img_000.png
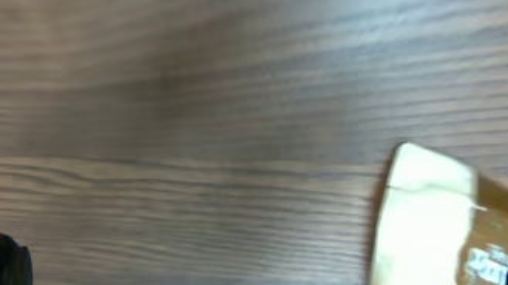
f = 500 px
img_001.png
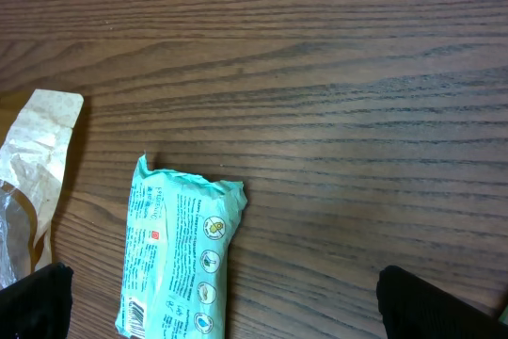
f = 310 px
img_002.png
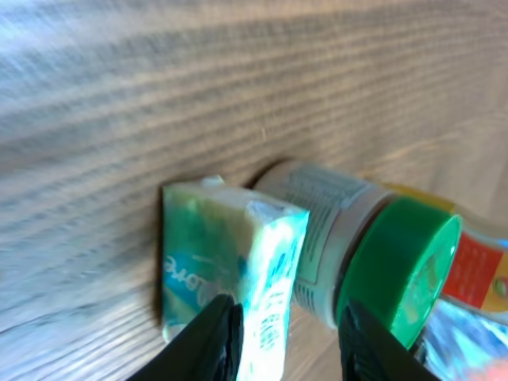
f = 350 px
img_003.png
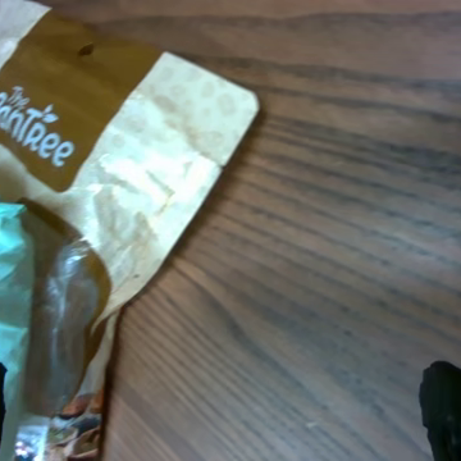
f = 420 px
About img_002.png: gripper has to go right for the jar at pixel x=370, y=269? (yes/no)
Yes
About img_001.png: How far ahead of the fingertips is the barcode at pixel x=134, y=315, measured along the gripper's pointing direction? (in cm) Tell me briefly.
Around 6.4 cm forward.
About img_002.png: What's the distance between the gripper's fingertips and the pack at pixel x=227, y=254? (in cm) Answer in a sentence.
It's 2.8 cm.
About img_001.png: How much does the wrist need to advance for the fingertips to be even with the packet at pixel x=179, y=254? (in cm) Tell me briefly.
About 6.9 cm along the axis.
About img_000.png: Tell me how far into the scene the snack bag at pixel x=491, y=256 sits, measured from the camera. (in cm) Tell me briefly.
About 26.2 cm from the camera.
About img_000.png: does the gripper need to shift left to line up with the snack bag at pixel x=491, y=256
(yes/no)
No
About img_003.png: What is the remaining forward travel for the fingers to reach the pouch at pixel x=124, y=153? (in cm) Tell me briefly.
About 7.3 cm.
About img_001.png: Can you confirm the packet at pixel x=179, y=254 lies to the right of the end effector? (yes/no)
No
